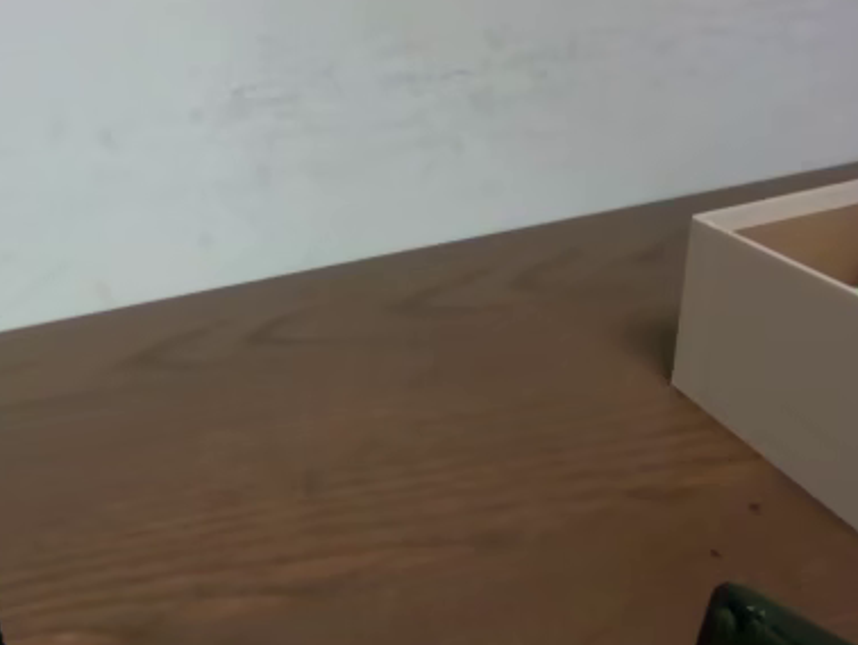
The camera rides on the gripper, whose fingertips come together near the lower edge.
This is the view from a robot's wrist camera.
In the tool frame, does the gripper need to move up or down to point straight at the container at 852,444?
down
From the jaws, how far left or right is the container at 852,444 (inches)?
right by 8 in
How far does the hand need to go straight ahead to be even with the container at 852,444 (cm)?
~19 cm
